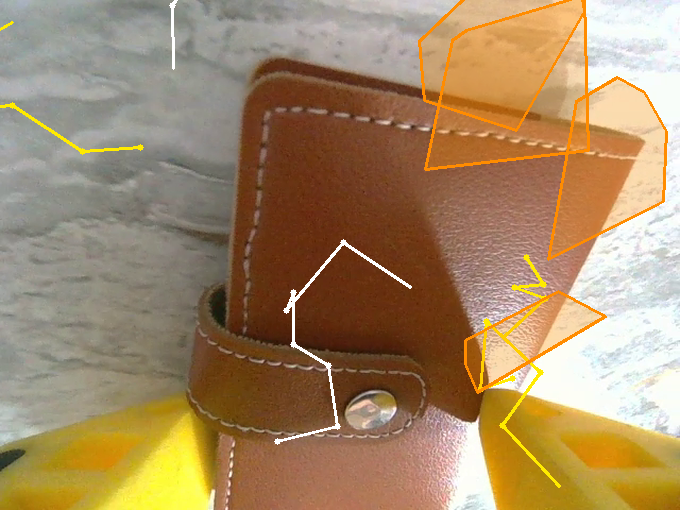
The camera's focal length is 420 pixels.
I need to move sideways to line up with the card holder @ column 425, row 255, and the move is 0.012 m to the right.
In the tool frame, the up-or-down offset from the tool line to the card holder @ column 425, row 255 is 0.042 m up.
